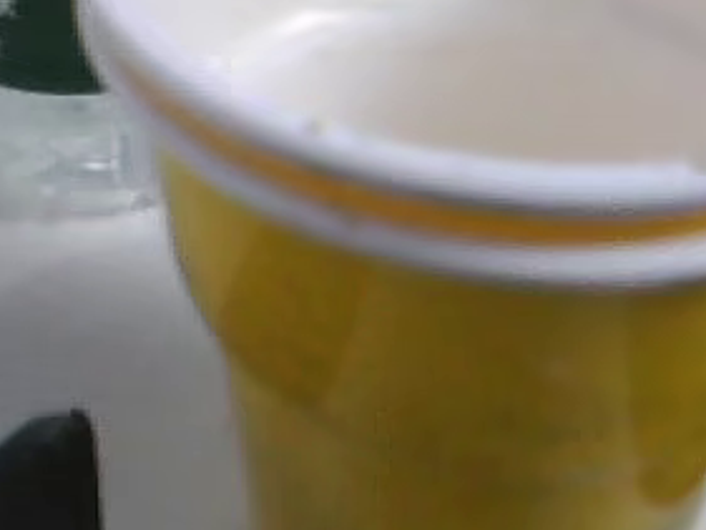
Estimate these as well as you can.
Is pixel (350, 287) further back in the scene than pixel (129, 468)?
Options: No | Yes
-> No
Is pixel (13, 124) further back in the scene than pixel (508, 425)?
Options: Yes | No
-> Yes
What distance is pixel (322, 290) from the camera at?
Options: 86 mm | 50 mm
-> 86 mm
Along the viewing direction, how far away is pixel (503, 355)?
Options: 31 mm | 85 mm | 143 mm | 51 mm
-> 85 mm
what is distance between pixel (508, 425) and pixel (13, 124)
Options: 481 mm | 109 mm | 52 mm | 229 mm
-> 109 mm
How far away from the viewer does pixel (566, 478) sit?
Options: 216 mm | 146 mm | 98 mm
-> 98 mm
